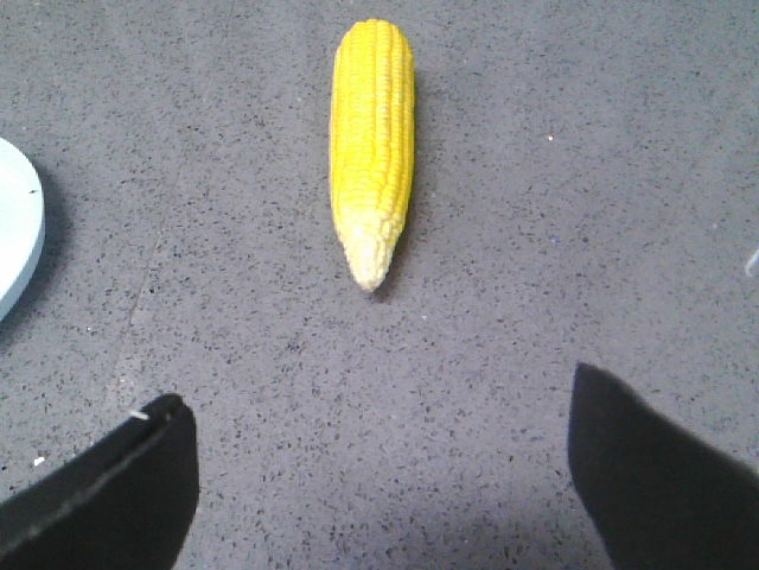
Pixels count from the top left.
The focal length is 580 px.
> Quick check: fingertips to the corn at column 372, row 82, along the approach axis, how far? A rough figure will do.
approximately 10 in
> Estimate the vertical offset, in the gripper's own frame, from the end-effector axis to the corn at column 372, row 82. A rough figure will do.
up 2 in
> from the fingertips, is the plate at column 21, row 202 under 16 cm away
no
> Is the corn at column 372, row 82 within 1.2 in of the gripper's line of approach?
no
